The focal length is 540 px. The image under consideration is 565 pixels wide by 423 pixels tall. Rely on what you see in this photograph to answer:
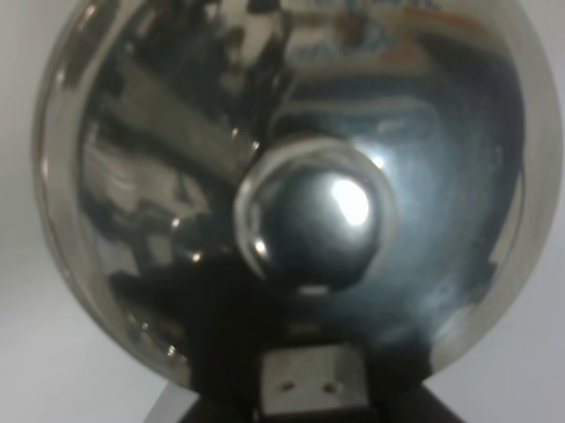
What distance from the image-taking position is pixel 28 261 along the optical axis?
254mm

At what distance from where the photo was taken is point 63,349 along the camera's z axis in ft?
1.062

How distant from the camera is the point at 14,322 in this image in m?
0.276

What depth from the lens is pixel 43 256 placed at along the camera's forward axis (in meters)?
0.259

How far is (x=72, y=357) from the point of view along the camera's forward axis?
1.104 feet

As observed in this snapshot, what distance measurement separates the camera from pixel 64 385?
35.2 cm

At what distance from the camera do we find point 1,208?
0.729ft

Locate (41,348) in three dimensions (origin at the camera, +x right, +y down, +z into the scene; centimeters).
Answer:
(-13.8, 7.6, 30.7)

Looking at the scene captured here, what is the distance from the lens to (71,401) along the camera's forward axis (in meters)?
0.372

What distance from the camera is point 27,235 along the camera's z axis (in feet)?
0.797
